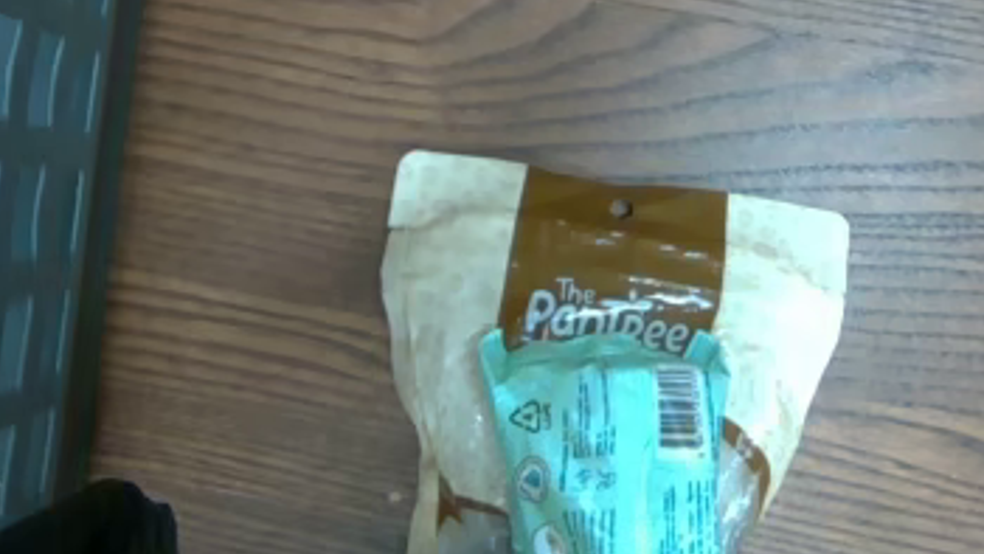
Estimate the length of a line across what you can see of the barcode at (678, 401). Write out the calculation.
True span ≈ 2.4 cm
Opposite edges: (678, 366), (678, 448)
Apparent span = 448 − 366 = 82 px
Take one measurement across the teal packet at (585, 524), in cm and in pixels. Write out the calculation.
True span ≈ 6.0 cm
Opposite edges: (512, 527), (717, 520)
Apparent span = √((717 − 512)² + (527 − 520)²) = 205 px
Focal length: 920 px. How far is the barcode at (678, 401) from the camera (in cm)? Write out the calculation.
Distance = focal length × true span / apparent span = 920 × 2.4 / 82 = 26.9 cm
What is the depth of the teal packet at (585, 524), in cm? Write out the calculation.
Distance = focal length × true span / apparent span = 920 × 6.0 / 205 = 26.9 cm
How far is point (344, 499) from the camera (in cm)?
31.6
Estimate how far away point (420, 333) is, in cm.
29.4
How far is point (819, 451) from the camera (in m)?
0.314
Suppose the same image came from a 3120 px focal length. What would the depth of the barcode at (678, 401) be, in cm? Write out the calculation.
Distance = focal length × true span / apparent span = 3120 × 2.4 / 82 = 91.3 cm
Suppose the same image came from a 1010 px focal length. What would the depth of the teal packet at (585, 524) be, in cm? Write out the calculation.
Distance = focal length × true span / apparent span = 1010 × 6.0 / 205 = 29.6 cm
